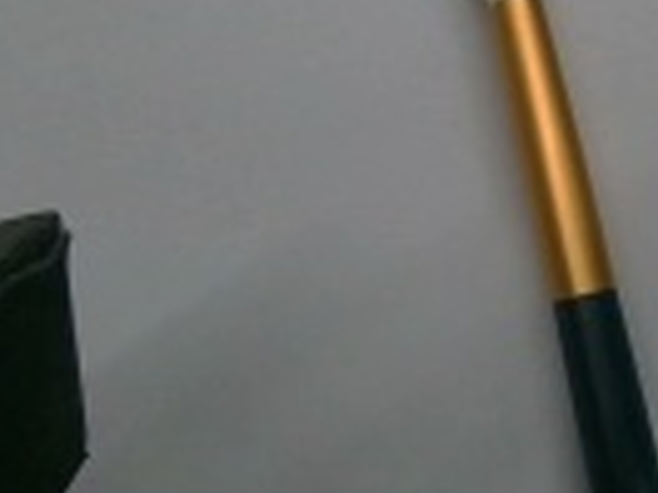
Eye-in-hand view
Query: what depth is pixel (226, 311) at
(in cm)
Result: 12.6 cm.
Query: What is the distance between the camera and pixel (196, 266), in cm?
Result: 12.7 cm.
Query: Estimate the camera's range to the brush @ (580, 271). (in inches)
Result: 4.7 in.
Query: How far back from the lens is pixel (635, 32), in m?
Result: 0.129 m.
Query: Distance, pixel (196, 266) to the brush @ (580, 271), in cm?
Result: 4.4 cm.
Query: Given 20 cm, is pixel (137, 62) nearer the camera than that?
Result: Yes.
